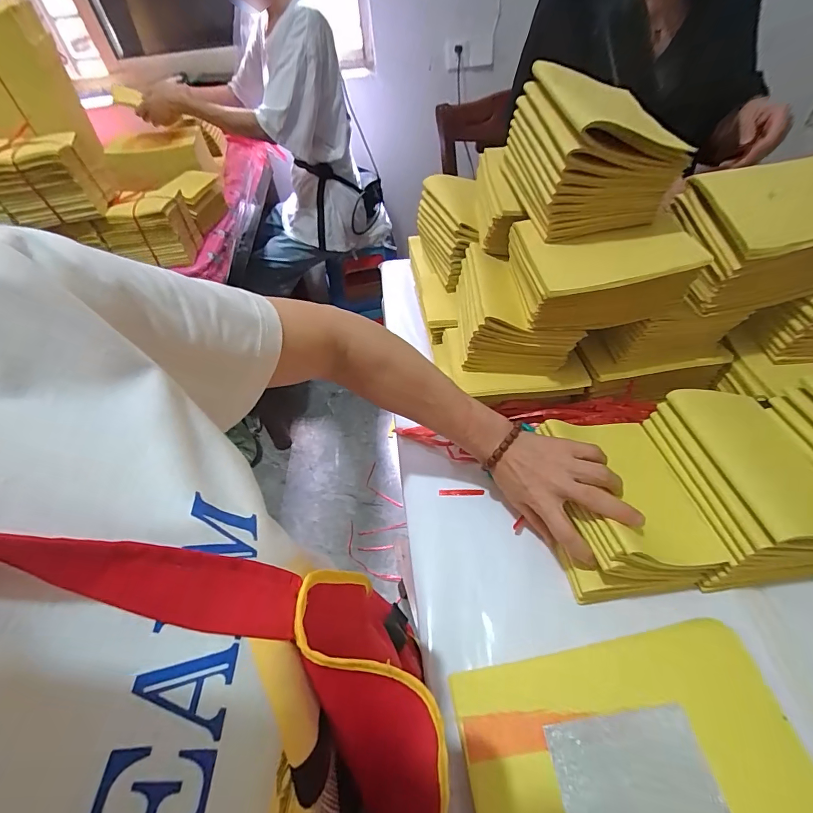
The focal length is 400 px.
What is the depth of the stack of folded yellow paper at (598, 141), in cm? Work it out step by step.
Opposite edges: (505, 154), (691, 154)
Real span ≈ 19.3 cm
Span in the image = 691 − 505 = 186 px
Distance = focal length × real span ÷ span in the image = 400 × 19.3 ÷ 186 = 41.5 cm
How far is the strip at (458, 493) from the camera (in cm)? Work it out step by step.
Opposite edges: (438, 492), (484, 492)
Real span ≈ 5.3 cm
Span in the image = 484 − 438 = 46 px
Distance = focal length × real span ÷ span in the image = 400 × 5.3 ÷ 46 = 46.1 cm
